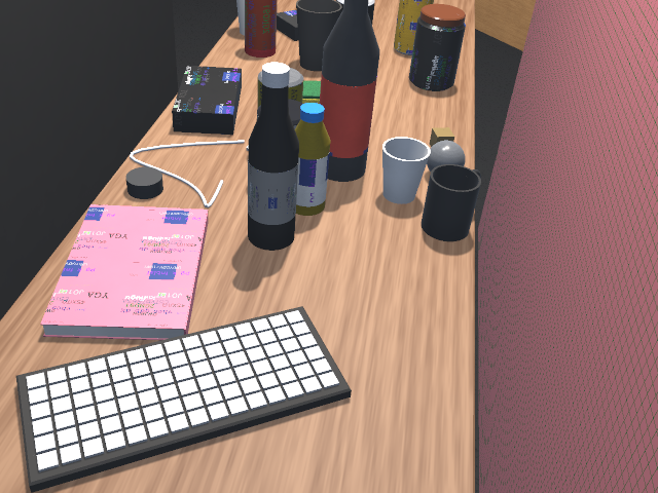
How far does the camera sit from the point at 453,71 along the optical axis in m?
1.27

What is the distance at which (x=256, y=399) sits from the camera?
67.4 centimetres

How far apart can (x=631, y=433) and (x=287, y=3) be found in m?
1.21

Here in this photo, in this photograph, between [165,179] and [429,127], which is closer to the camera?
[165,179]

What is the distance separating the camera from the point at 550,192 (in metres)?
1.32

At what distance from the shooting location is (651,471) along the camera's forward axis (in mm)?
676

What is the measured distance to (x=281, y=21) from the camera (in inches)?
56.66

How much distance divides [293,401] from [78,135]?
1.14 m

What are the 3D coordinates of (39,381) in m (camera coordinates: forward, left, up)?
(0.672, 0.277, -0.130)

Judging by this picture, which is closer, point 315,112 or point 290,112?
point 315,112

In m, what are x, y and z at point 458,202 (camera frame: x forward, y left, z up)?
(0.886, -0.163, 0.055)

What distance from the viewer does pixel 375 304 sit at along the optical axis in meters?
0.82

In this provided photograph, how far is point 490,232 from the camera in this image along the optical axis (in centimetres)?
202.9

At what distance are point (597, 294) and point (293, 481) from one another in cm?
51.6

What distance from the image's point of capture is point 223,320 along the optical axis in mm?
778

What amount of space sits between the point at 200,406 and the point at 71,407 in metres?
0.12

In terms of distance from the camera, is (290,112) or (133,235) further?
(290,112)

